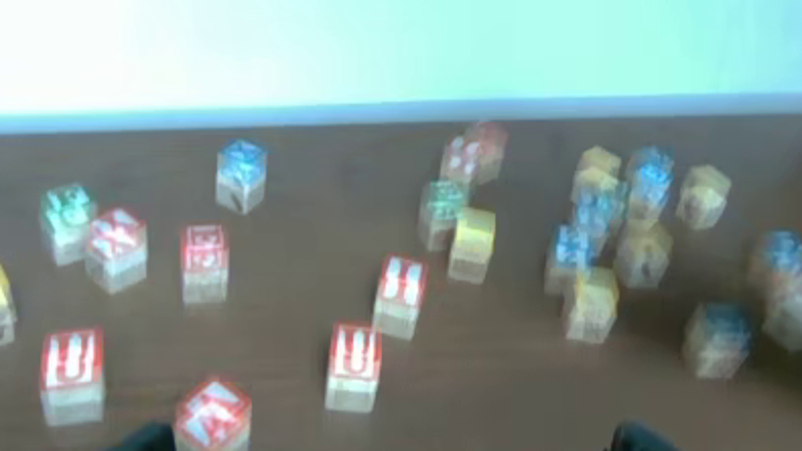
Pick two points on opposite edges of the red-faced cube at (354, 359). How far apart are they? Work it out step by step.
Real size ~ 5.2 cm
Opposite edges: (350, 411), (358, 326)
Apparent size = sqrt((358 - 350)**2 + (411 - 326)**2) = 85 px
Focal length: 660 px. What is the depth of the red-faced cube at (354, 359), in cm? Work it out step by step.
Depth = focal length * real size / apparent size = 660 * 5.2 / 85 = 40.4 cm
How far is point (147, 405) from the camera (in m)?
0.39
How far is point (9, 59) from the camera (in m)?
0.56
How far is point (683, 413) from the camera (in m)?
0.45
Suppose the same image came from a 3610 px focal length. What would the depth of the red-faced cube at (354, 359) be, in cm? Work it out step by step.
Depth = focal length * real size / apparent size = 3610 * 5.2 / 85 = 220.8 cm
